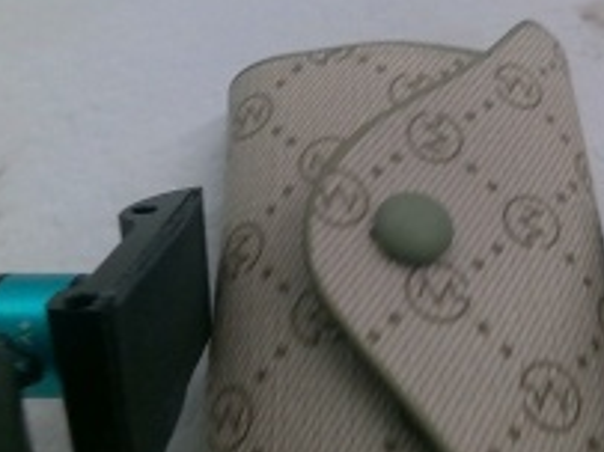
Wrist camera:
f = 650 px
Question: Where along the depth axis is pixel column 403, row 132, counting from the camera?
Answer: Roughly 8.8 centimeters.

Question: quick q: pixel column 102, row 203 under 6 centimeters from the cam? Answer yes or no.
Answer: no

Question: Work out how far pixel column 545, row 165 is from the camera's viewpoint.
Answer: That's 9.0 centimeters.

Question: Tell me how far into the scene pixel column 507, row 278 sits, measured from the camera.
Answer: Pixel column 507, row 278 sits about 8.1 centimeters away.

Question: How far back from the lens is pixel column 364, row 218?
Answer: Maybe 8.2 centimeters.

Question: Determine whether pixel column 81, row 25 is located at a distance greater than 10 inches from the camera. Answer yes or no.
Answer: no

